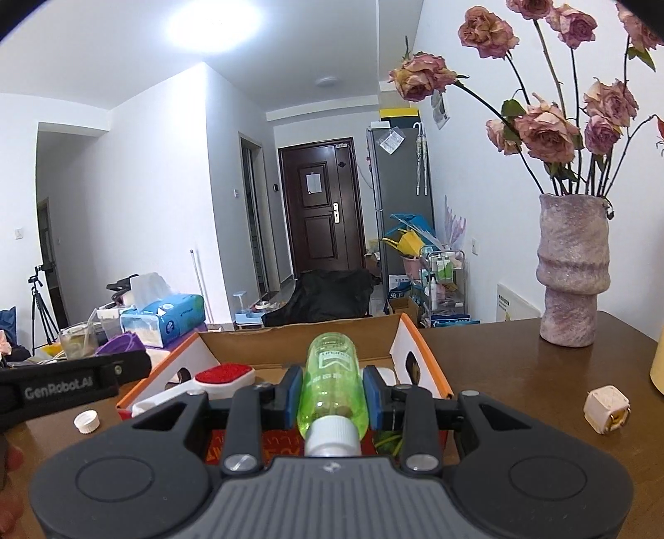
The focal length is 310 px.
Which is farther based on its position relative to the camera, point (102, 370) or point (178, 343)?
point (178, 343)

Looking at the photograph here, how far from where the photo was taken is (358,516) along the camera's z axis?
1.65 inches

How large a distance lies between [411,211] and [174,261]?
7.552ft

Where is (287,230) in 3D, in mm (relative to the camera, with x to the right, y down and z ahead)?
(-706, -1061, 4655)

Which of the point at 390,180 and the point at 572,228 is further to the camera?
the point at 390,180

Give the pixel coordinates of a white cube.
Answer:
(607, 408)

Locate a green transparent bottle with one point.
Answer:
(332, 381)

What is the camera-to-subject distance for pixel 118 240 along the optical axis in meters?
2.70

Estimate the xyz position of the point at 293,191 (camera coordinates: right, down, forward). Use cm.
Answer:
(-61.5, -164.6, 448.1)

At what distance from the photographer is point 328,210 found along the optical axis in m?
4.50

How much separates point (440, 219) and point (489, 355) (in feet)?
7.49

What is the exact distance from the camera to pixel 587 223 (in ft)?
1.04

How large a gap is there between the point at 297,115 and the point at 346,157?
38.68 inches

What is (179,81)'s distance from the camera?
7.136ft

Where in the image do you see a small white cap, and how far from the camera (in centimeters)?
[86, 422], 29.7 centimeters

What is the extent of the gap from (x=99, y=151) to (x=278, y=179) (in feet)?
8.68

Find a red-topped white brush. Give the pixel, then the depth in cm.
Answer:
(224,375), 34.5 cm

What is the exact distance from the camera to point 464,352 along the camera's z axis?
0.44 m

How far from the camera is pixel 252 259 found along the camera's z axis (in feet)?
11.20

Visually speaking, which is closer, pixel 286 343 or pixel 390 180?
pixel 286 343

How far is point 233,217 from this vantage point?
9.635 feet
